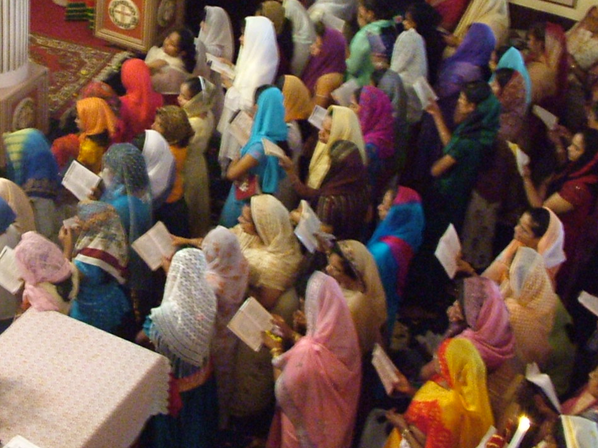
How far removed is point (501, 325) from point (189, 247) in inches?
57.3

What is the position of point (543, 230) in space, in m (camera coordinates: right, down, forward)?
(1.22, 0.03, 6.19)

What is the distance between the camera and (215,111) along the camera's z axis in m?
8.31

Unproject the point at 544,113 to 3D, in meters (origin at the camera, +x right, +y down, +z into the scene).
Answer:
(1.55, -0.71, 7.74)

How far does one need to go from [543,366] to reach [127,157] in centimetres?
233

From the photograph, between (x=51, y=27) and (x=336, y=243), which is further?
(x=51, y=27)

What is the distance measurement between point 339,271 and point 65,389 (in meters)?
1.41

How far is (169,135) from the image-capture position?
263 inches

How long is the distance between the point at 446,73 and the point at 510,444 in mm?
3859

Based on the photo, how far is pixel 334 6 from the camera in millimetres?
8899

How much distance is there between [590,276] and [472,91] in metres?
1.58

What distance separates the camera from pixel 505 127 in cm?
768

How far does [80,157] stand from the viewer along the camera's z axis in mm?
6996

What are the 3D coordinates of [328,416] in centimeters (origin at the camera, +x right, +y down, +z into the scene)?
(13, 89, 566)

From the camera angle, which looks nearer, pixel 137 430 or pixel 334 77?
pixel 137 430

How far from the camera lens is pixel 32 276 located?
547 centimetres

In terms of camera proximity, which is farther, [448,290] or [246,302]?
[448,290]

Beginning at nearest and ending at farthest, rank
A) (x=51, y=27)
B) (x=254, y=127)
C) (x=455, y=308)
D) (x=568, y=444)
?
(x=568, y=444)
(x=455, y=308)
(x=254, y=127)
(x=51, y=27)

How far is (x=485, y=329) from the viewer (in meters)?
5.56

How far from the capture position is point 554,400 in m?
5.04

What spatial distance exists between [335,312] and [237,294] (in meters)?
0.64

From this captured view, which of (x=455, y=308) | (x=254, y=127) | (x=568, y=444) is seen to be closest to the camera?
(x=568, y=444)

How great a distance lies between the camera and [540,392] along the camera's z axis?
5.07 meters
